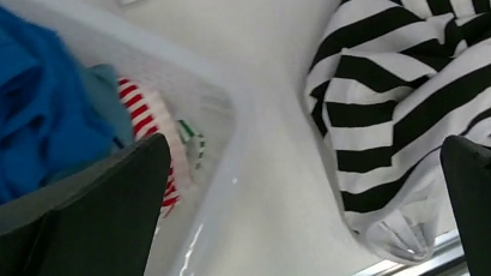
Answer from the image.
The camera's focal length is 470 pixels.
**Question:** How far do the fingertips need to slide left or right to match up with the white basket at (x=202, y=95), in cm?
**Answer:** left 8.0cm

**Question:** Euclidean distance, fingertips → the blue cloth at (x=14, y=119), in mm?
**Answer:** 213mm

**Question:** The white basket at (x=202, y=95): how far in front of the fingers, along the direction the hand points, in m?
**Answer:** 0.131m

